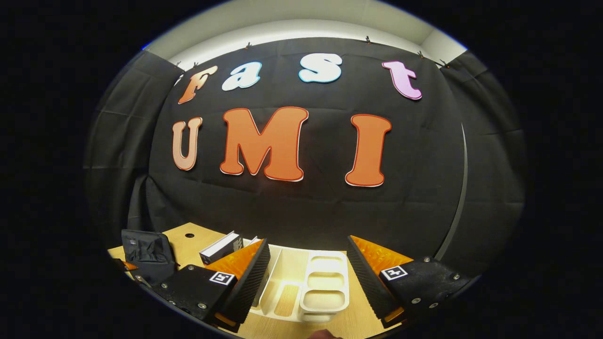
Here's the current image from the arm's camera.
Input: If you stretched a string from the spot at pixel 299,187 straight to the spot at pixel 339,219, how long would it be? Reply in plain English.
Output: Going straight from the spot at pixel 299,187 to the spot at pixel 339,219 covers 21.3 cm.
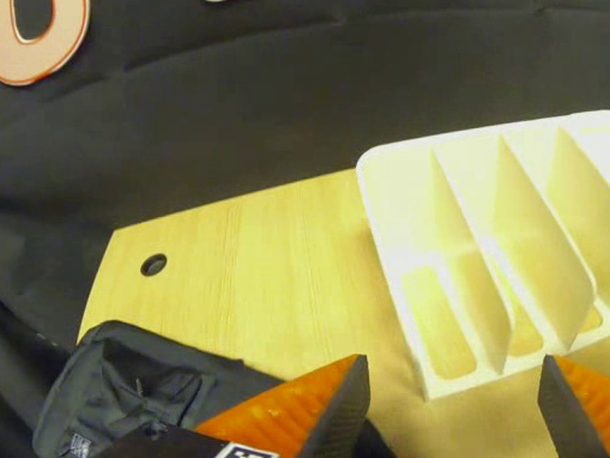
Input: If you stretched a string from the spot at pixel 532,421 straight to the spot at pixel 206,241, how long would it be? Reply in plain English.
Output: Going straight from the spot at pixel 532,421 to the spot at pixel 206,241 covers 57.9 cm.
